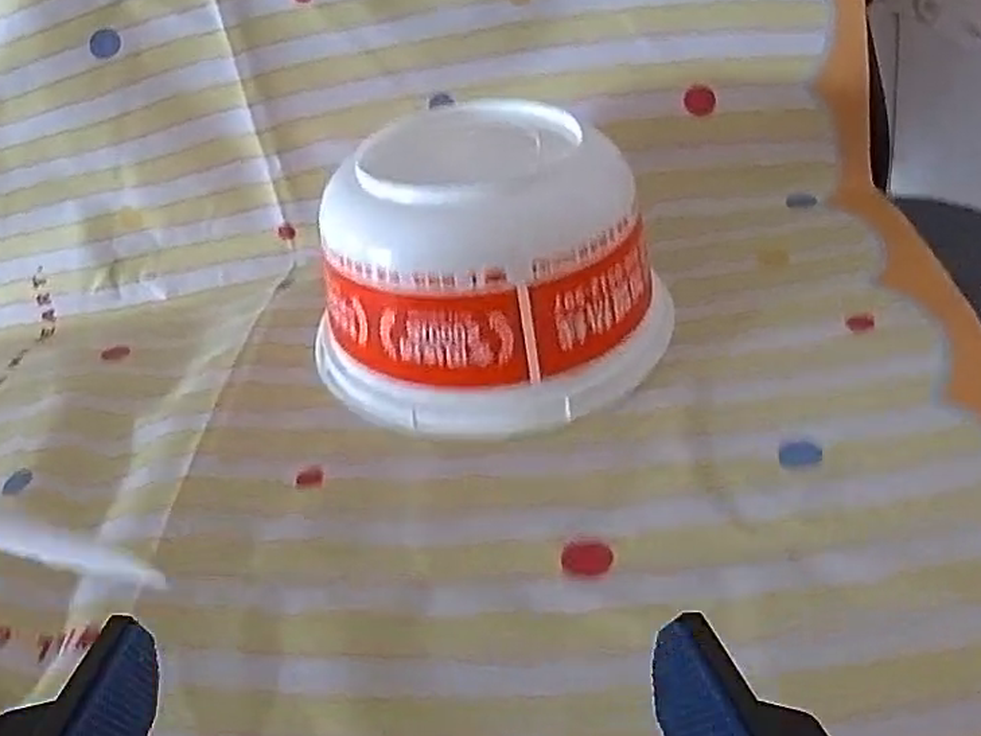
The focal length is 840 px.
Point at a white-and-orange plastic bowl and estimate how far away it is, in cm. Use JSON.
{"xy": [493, 293], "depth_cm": 25.4}
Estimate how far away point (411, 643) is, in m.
0.22
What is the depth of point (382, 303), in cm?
26.3
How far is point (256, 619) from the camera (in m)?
0.24
